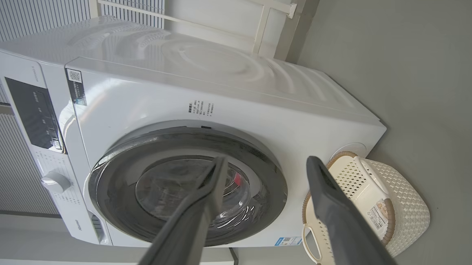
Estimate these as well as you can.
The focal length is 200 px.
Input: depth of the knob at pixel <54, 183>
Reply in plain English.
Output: The knob at pixel <54, 183> has a depth from the camera of 46.9 cm.
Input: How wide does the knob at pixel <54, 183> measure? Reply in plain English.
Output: In reality, the knob at pixel <54, 183> is 5.7 cm wide.
